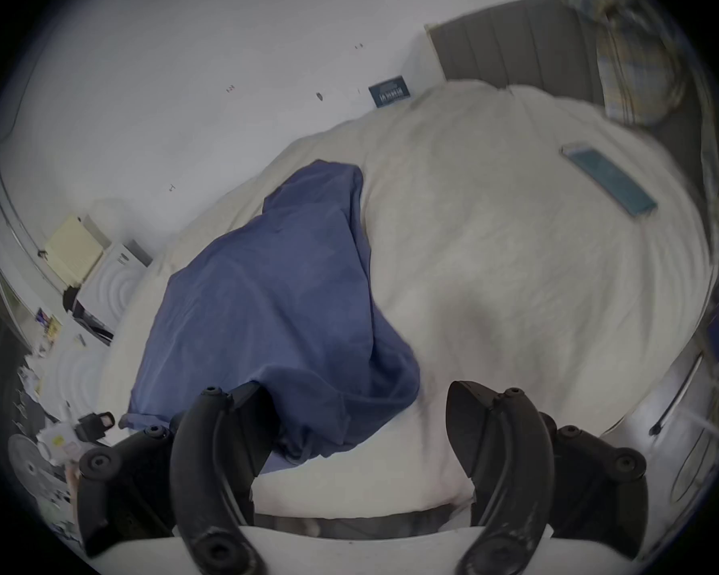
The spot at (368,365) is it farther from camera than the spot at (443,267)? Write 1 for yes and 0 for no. 0
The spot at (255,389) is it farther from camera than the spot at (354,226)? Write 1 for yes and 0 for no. 0
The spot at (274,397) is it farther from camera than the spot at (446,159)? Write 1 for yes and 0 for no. 0
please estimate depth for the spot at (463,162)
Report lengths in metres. 0.285
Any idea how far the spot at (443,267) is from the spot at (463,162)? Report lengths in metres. 0.199
